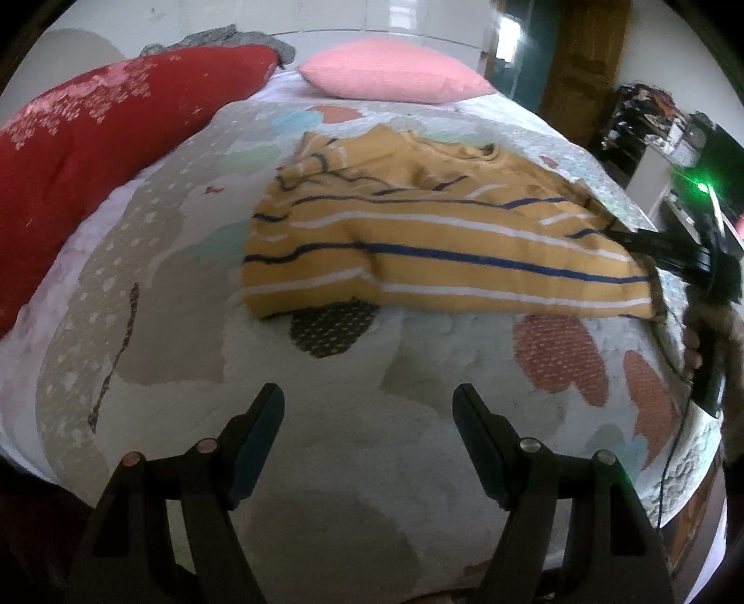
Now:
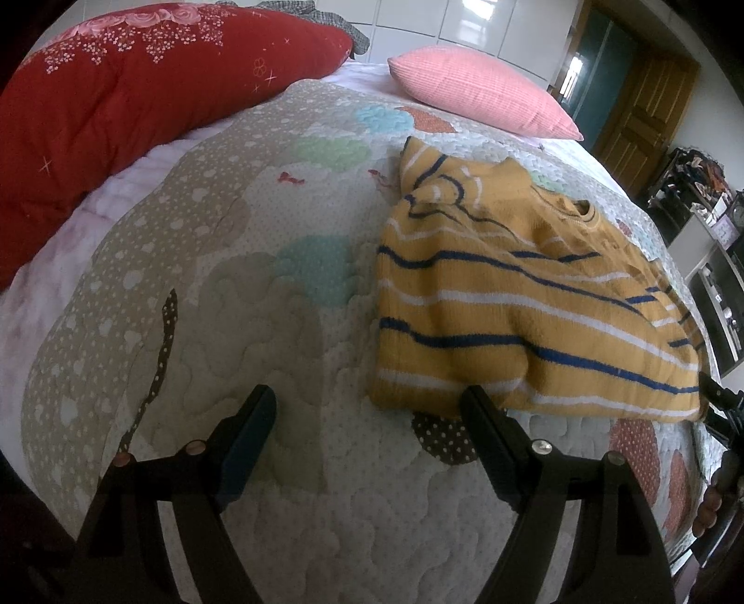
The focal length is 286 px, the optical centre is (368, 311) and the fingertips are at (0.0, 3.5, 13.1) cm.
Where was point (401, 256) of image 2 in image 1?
[273, 216]
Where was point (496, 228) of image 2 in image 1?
[366, 181]
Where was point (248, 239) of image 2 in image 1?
[182, 238]
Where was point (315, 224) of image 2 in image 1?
[229, 216]
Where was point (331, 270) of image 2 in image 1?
[238, 244]
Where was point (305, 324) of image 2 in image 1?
[217, 281]
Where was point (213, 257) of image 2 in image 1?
[160, 255]
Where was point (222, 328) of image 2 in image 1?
[166, 296]
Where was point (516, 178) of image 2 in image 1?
[384, 138]
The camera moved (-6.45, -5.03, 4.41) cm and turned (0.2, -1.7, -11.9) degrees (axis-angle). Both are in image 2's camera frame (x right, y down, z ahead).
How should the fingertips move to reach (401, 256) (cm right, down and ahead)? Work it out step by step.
In image 1: (273, 216)
Lens distortion: too large to triangulate
Depth by eye ≈ 14.1 cm
Right of the camera = (x − centre x) × depth ÷ focal length = (401 − 368) × 14.1 ÷ 286 = 1.6 cm
Down from the camera = (y − centre y) × depth ÷ focal length = (256 − 311) × 14.1 ÷ 286 = -2.7 cm
Offset = (right, down, depth) − fingertips = (1.6, -2.7, 14.1) − (0.0, 3.5, 13.1) = (1.6, -6.2, 1.0) cm
Would the fingertips close on that exact spot? no
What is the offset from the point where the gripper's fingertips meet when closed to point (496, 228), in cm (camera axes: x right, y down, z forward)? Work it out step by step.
In image 1: (366, 181)
Lens distortion: too large to triangulate
Depth by eye ≈ 19.2 cm
Right of the camera ≈ 9.5 cm
Down from the camera ≈ -6.2 cm
Offset = (right, down, depth) − fingertips = (9.5, -6.2, 19.2) − (0.0, 3.5, 13.1) = (9.5, -9.7, 6.1) cm
Would the fingertips close on that exact spot? no
